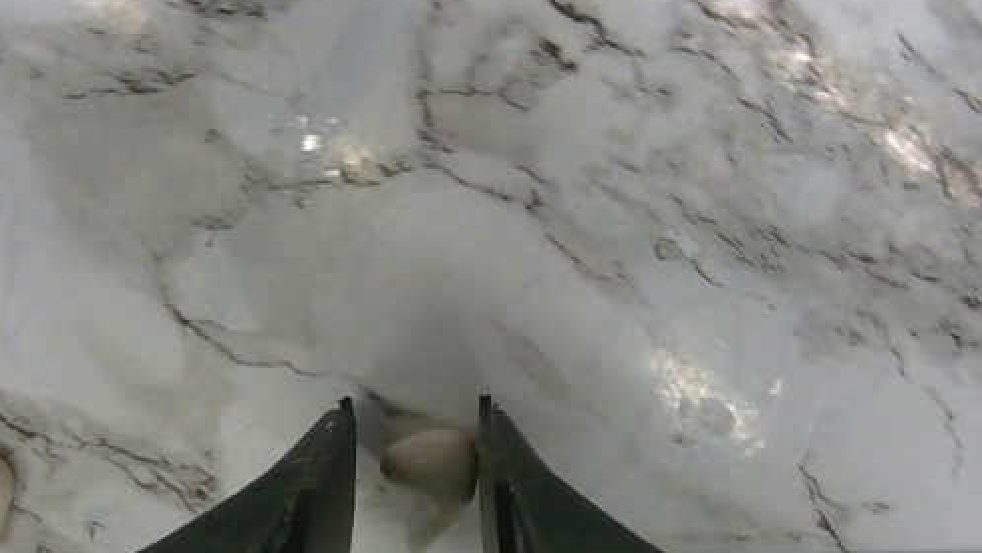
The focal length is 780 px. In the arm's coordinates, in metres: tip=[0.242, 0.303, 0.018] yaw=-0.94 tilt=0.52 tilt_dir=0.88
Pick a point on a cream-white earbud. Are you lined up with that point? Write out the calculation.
Cream-white earbud: at (432, 464)
Spot straight below the gripper: (420, 417)
Gap right in the image ~ 0.003 m
Gap up in the image ~ -0.007 m
Image right, in the arm's axes = (cos(yaw), sin(yaw)) = (cos(-0.94), sin(-0.94)) = (0.590, -0.808)
Image up, in the arm's axes = (-sin(yaw), cos(yaw)) = (0.808, 0.590)
Move = gap right * image right + gap up * image up = 0.003 * (0.590, -0.808) + (-0.007) * (0.808, 0.590) = (-0.004, -0.007) m
New position = tip + move = (0.242, 0.303) + (-0.004, -0.007) = (0.238, 0.296) m
Distance to move = sqrt((-0.004)**2 + (-0.007)**2) = 0.008 m
Lined up (within 0.02 m)? 0.008 < 0.02, so yes
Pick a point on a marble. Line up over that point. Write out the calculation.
Marble: at (666, 146)
Spot straight below the gripper: (420, 417)
Gap right in the image ~ 0.043 m
Gap up in the image ~ 0.053 m
Image right, in the arm's axes = (cos(yaw), sin(yaw)) = (cos(-0.94), sin(-0.94)) = (0.590, -0.808)
Image up, in the arm's axes = (-sin(yaw), cos(yaw)) = (0.808, 0.590)
Move = gap right * image right + gap up * image up = 0.043 * (0.590, -0.808) + 0.053 * (0.808, 0.590) = (0.068, -0.003) m
New position = tip + move = (0.242, 0.303) + (0.068, -0.003) = (0.310, 0.300) m
Distance to move = sqrt(0.068**2 + (-0.003)**2) = 0.068 m
Lined up before moving (within 0.02 m)? 0.068 >= 0.02, so no
